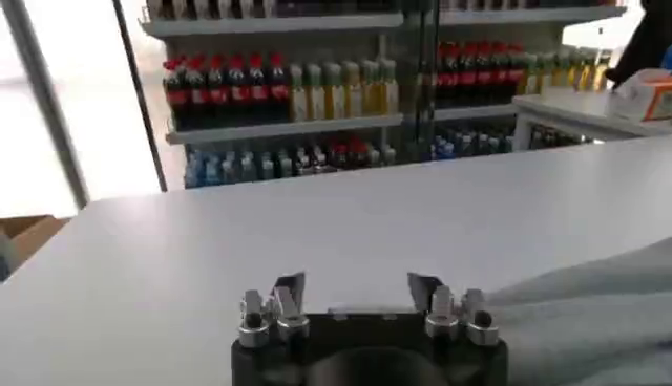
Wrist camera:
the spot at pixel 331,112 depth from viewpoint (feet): 4.4
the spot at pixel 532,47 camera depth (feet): 5.8
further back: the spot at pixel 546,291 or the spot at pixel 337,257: spot at pixel 337,257
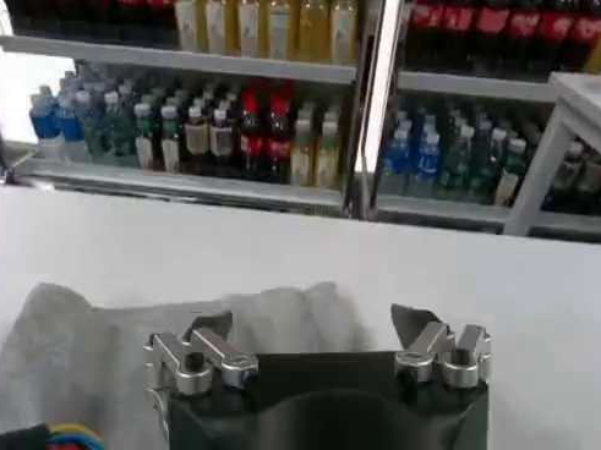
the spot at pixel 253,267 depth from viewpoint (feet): 0.9
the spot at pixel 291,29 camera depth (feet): 3.1
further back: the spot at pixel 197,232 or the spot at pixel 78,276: spot at pixel 197,232
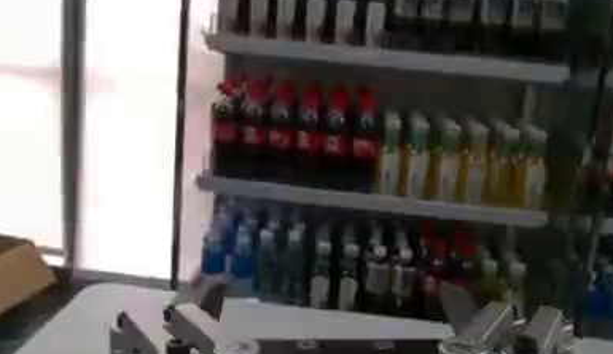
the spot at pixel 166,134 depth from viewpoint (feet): 6.6
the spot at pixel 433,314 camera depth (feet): 4.6
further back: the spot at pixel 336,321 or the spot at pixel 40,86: spot at pixel 40,86
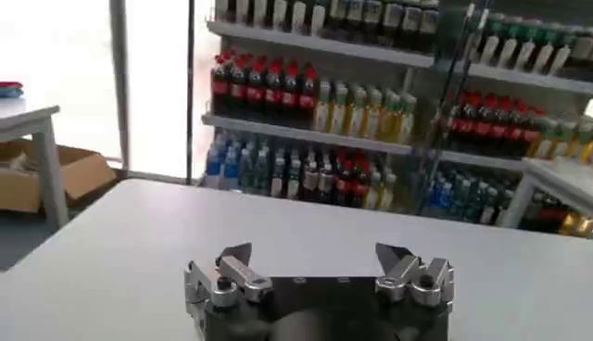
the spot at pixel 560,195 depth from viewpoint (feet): 3.4
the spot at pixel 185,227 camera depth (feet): 1.5
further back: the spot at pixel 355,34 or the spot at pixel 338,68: spot at pixel 338,68
